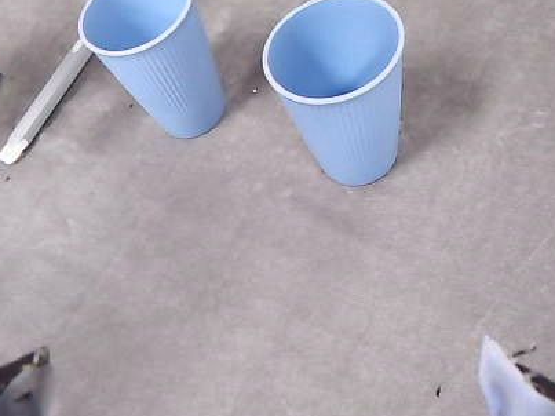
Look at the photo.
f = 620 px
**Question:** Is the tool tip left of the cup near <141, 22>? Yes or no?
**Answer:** No

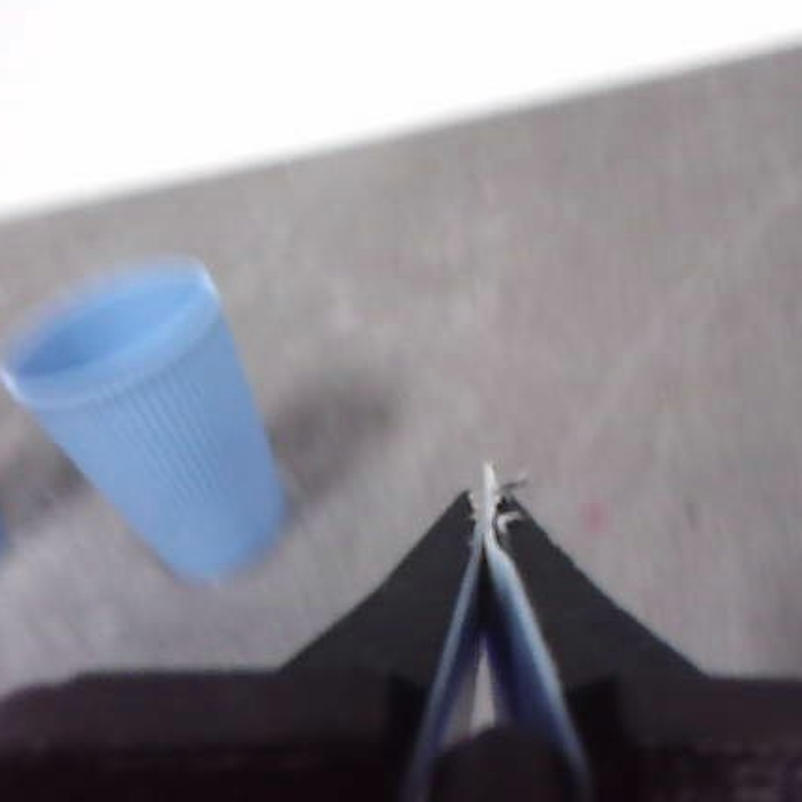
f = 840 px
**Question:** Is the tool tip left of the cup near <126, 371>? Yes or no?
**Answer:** No

